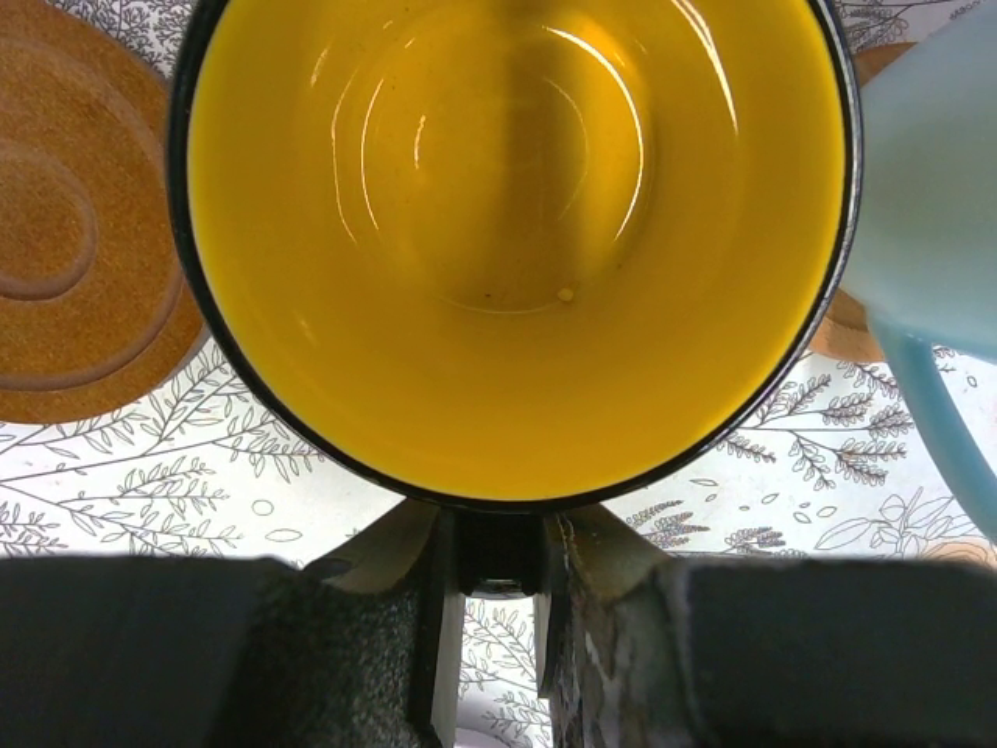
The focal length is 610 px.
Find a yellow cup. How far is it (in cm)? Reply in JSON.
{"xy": [510, 245], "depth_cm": 14.8}
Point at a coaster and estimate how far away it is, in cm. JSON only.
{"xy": [98, 310], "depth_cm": 16.4}
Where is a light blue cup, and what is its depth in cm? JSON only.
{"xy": [923, 265], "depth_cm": 12.3}
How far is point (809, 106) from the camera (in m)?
0.084
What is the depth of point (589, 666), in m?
0.057
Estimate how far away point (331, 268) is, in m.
0.112
